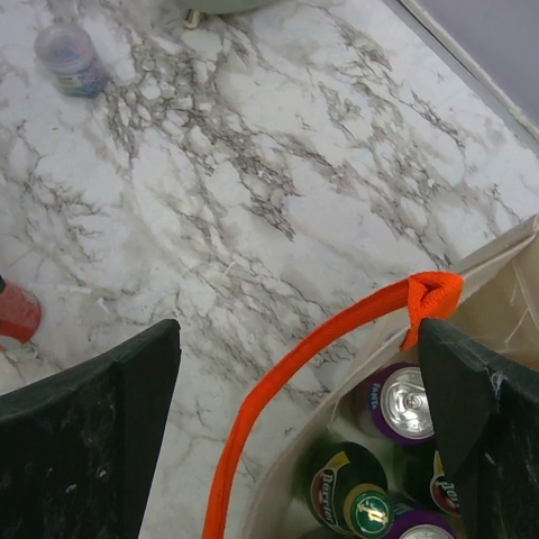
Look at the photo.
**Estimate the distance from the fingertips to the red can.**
36.4 centimetres

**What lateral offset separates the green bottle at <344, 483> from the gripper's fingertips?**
right by 2.3 centimetres

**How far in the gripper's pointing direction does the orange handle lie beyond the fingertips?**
5.2 centimetres

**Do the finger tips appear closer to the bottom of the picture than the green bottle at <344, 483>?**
nope

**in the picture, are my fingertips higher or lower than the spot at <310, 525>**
higher

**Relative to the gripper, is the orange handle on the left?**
nope

